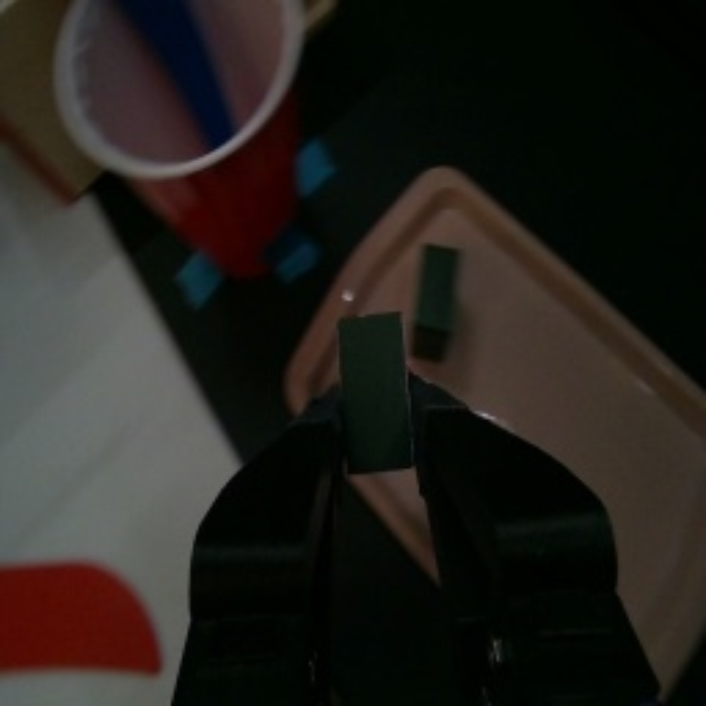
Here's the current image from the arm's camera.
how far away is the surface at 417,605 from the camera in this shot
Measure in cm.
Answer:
roughly 21 cm
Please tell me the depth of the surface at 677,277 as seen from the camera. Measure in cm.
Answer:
roughly 26 cm
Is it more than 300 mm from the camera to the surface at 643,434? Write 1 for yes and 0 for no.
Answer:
0
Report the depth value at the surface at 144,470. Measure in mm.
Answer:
roughly 236 mm
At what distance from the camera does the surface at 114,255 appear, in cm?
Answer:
roughly 27 cm
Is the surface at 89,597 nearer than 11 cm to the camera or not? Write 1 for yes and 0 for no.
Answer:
0
